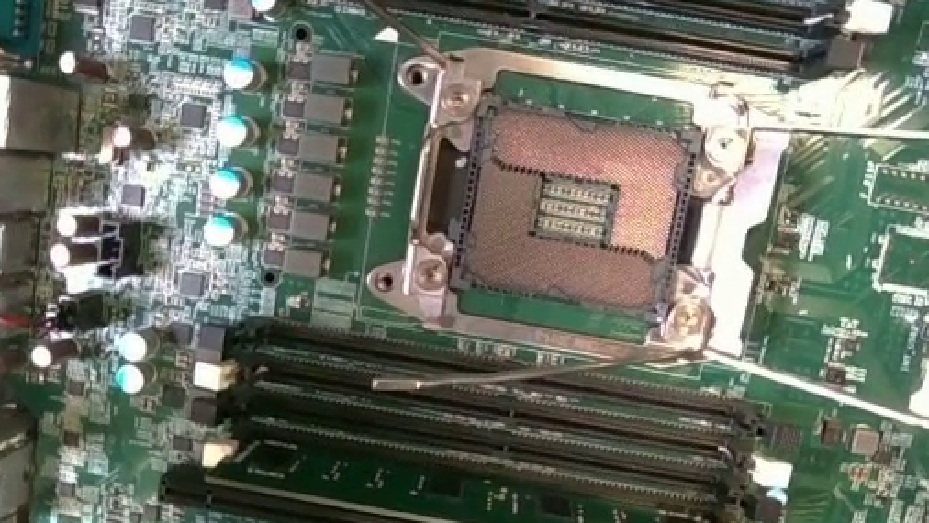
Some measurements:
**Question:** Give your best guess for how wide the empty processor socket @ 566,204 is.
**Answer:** 5.9 centimetres

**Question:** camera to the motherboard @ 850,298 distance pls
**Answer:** 19.7 centimetres

